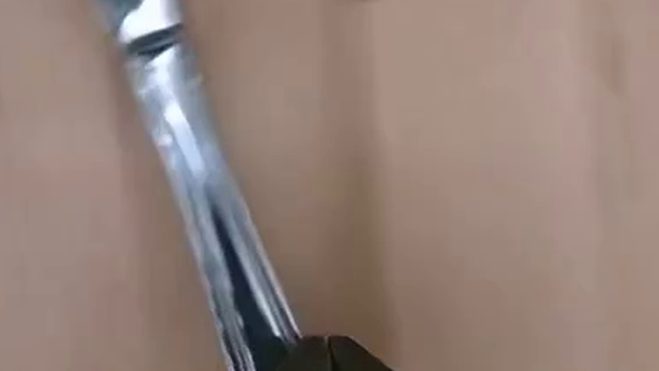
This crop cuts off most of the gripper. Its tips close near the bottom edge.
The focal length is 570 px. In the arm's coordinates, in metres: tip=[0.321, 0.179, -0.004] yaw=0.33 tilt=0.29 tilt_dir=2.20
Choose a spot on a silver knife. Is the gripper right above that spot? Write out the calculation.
Silver knife: at (243, 330)
Going straight down, the gripper lands at: (334, 351)
Offset right in the picture: about -0.018 m
Offset up in the picture: about 0.004 m
Picture right, in the arm's axes = (cos(yaw), sin(yaw)) = (cos(0.33), sin(0.33)) = (0.946, 0.324)
Picture up, in the arm's axes = (-sin(yaw), cos(yaw)) = (-0.324, 0.946)
Move = offset right * picture right + offset up * picture up = -0.018 * (0.946, 0.324) + 0.004 * (-0.324, 0.946) = (-0.018, -0.002) m
New position = tip + move = (0.321, 0.179) + (-0.018, -0.002) = (0.303, 0.177) m
Distance to move = sqrt((-0.018)^2 + (-0.002)^2) = 0.018 m
Lined up (within 0.02 m)? 0.018 < 0.02, so yes
